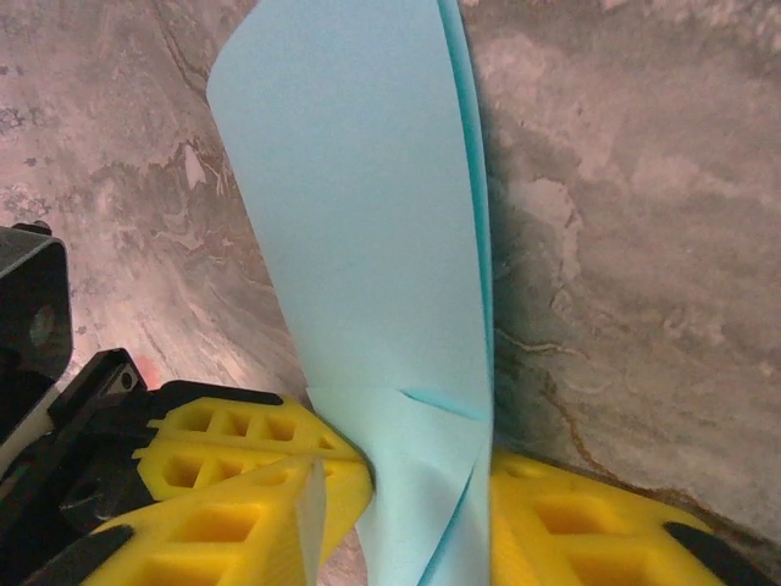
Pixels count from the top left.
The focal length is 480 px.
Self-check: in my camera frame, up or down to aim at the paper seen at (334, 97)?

up

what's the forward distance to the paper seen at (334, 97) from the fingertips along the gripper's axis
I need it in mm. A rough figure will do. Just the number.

51

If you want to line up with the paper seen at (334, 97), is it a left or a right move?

left

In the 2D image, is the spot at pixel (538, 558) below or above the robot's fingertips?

below

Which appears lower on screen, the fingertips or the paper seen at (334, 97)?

the fingertips

